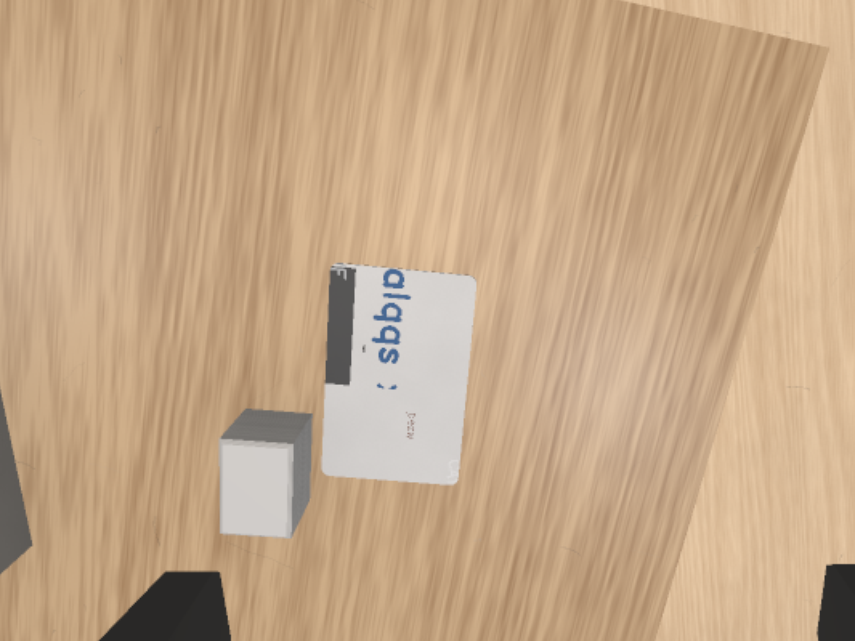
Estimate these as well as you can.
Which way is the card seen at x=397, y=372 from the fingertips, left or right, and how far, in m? 0.046 metres to the left.
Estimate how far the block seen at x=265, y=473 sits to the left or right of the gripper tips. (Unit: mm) 88 millimetres to the left.
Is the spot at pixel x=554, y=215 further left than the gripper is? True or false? False.
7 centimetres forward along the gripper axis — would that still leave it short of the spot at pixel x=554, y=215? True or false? True.
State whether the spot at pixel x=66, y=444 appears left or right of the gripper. Left.
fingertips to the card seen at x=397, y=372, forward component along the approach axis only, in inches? 6.3 inches.
